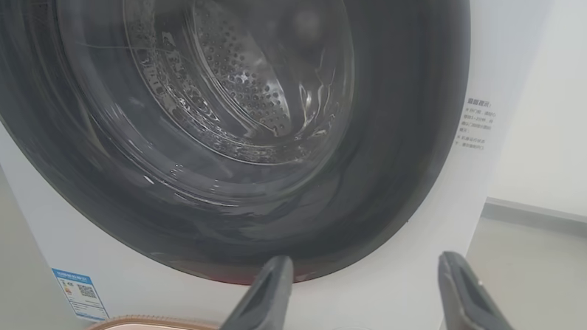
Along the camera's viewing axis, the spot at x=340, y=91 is 34.0 centimeters out.
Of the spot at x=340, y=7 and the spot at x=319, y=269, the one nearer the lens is the spot at x=340, y=7.
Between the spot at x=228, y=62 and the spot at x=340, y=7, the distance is 17.7 centimeters.
